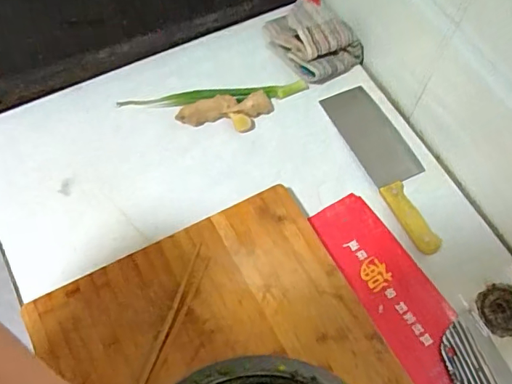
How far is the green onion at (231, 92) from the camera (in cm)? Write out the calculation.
Opposite edges: (116, 105), (307, 88)
True span ≈ 29.0 cm
Apparent span = √((307 - 116)² + (105 - 88)²) = 192 px
Focal length ≈ 480 px
Depth = focal length · true span / apparent span = 480 · 29.0 / 192 = 72.5 cm
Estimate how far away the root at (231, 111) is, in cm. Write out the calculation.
Opposite edges: (175, 118), (274, 108)
True span ≈ 14.7 cm
Apparent span = √((274 - 175)² + (118 - 108)²) = 100 px
Depth = focal length · true span / apparent span = 480 · 14.7 / 100 = 70.6 cm
